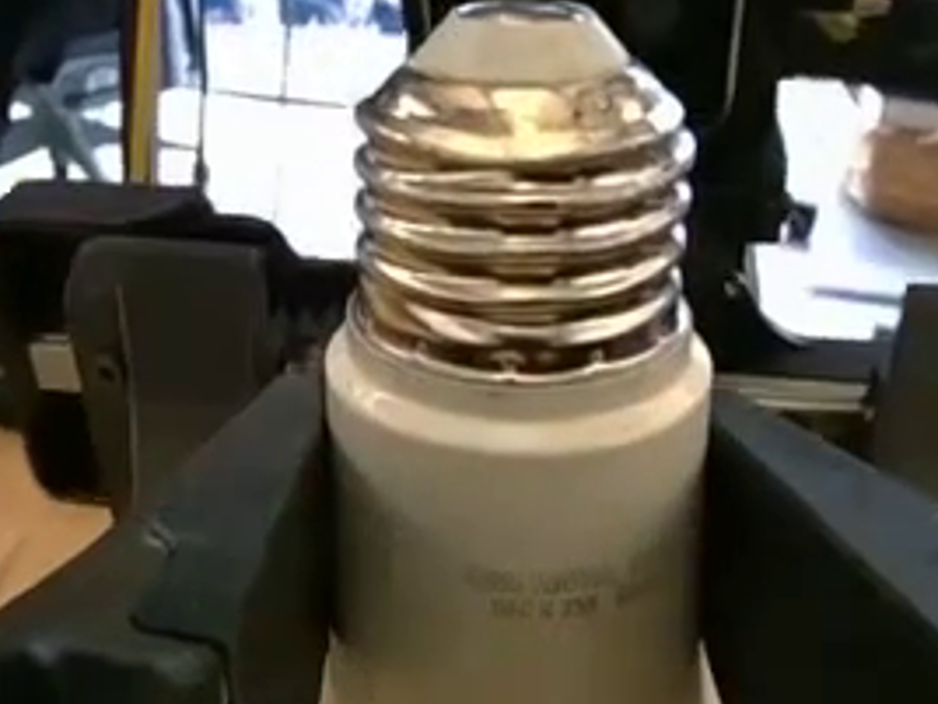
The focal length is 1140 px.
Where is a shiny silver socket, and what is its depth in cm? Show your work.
Position in the image: (526, 152)
Endpoints: (518, 380), (526, 2)
Span in pixels = √((526 - 518)² + (380 - 2)²) = 378 px
Real span ≈ 3.0 cm
Depth = focal length × real span / span in pixels = 1140 × 3.0 / 378 = 9.0 cm
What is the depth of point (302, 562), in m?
0.085
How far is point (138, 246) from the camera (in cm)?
16.6
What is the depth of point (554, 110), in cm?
8.5
